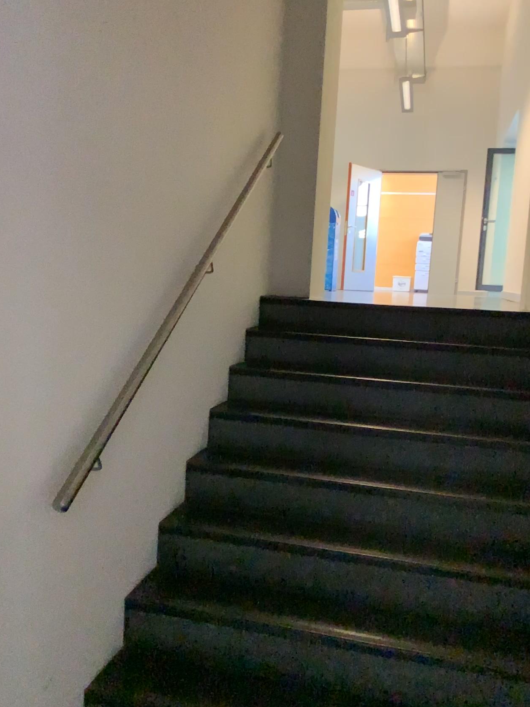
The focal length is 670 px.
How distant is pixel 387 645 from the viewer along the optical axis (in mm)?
2104

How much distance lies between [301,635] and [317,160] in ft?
9.17

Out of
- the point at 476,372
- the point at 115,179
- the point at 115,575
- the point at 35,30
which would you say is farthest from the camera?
the point at 476,372

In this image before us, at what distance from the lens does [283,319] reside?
3.64 metres

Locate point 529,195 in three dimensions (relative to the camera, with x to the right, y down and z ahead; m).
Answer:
(1.59, -0.95, 4.03)

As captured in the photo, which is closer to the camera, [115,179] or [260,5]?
[115,179]

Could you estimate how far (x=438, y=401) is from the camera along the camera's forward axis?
10.1 ft

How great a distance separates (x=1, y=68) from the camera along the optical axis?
1409mm

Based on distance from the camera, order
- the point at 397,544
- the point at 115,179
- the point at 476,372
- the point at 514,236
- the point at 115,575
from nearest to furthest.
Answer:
the point at 115,179, the point at 115,575, the point at 397,544, the point at 476,372, the point at 514,236

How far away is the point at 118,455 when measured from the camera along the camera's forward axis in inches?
83.9

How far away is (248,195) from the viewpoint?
3.37 metres

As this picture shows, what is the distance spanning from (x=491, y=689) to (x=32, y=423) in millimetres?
1546

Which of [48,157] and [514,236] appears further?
[514,236]

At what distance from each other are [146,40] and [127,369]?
1.03 meters

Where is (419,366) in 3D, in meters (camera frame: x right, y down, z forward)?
(0.76, 0.06, 3.30)

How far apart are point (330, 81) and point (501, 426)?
2300 millimetres

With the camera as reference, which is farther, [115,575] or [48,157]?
[115,575]

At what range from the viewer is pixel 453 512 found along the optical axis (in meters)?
2.54

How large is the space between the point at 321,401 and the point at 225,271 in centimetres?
75

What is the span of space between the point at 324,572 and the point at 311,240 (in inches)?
90.4

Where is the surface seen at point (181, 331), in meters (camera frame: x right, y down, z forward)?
(-0.32, -0.08, 2.57)

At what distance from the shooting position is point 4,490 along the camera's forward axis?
1.55 meters

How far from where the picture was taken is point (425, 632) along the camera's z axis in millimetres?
2173
